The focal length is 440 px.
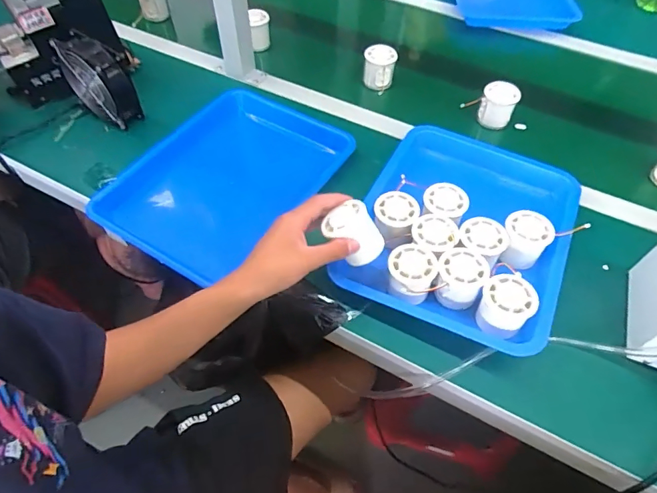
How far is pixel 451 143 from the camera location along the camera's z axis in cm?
69.5

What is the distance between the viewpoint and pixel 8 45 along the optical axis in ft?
2.355

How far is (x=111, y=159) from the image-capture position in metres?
0.701

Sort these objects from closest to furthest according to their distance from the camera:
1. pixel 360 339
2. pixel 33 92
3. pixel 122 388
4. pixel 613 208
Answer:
pixel 122 388
pixel 360 339
pixel 613 208
pixel 33 92

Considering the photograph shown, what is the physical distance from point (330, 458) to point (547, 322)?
768mm

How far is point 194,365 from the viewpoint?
68.5 centimetres

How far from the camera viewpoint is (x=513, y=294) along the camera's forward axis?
48.8 cm

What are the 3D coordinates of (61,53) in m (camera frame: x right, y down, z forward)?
(-0.404, -0.292, 0.668)

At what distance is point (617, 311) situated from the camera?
0.555 metres

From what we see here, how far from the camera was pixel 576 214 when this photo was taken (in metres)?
0.642

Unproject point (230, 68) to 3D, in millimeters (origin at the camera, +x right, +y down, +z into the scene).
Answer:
(-185, -334, 832)

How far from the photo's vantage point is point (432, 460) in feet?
3.578

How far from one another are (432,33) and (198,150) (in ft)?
2.272

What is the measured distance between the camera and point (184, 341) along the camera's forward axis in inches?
18.77

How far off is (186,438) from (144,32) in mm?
785

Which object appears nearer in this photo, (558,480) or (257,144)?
(257,144)

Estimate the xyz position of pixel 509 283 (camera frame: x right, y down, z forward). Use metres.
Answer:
(0.203, 0.042, 0.497)

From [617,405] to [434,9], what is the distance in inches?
35.19

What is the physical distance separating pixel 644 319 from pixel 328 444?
81.5 cm

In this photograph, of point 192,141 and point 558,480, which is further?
point 558,480

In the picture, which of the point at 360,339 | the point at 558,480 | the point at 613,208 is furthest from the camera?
the point at 558,480

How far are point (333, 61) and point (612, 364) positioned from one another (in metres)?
0.746

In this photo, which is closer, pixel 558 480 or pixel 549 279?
pixel 549 279
